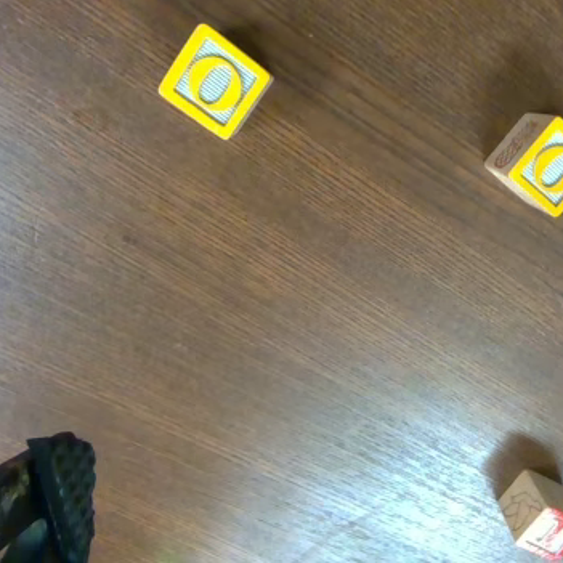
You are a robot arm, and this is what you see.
Prompt: Suppose a half-photo thumbnail must include the partly cropped yellow block at (544, 161). Which half, right or left, should it show? Answer in JSON.
Response: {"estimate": "right"}

Prompt: If the partly cropped yellow block at (544, 161) must end up exactly halfway across the photo, which way does it travel, left or right? Answer in JSON.
Response: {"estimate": "left"}

